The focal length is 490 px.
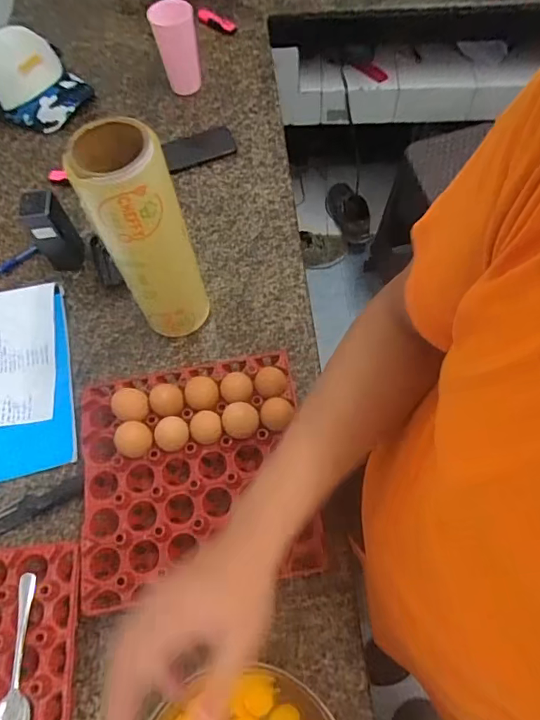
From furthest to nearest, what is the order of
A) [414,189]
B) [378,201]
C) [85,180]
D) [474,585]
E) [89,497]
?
1. [378,201]
2. [414,189]
3. [89,497]
4. [85,180]
5. [474,585]

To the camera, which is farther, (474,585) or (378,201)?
(378,201)

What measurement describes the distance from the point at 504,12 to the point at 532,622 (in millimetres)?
1402

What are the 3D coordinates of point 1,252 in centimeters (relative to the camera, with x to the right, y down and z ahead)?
(-47.3, -18.8, 85.5)

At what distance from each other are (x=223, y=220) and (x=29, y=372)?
404 millimetres

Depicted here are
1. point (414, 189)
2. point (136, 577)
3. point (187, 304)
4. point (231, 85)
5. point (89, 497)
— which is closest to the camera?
point (136, 577)

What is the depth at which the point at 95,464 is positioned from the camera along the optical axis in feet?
2.096

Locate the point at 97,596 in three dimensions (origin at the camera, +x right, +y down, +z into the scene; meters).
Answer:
(-0.201, 0.274, 0.565)

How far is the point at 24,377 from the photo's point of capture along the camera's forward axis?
2.400 ft

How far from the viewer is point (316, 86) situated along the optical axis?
131.7cm

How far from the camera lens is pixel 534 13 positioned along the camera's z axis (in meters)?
1.173

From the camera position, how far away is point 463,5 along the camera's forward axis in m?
1.143

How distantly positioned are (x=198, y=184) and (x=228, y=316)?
0.293 m

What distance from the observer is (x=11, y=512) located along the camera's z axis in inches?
25.40

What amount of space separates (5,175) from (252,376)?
2.139ft

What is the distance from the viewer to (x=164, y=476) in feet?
2.046

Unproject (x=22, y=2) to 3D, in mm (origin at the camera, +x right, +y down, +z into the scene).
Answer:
(-651, -938, 1277)

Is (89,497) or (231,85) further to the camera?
(231,85)

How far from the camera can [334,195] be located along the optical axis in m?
1.902

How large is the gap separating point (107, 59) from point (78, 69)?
8.7cm

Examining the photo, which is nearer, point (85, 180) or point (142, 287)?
point (85, 180)

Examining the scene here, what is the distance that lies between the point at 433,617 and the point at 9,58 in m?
1.123

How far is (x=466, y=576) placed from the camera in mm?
299
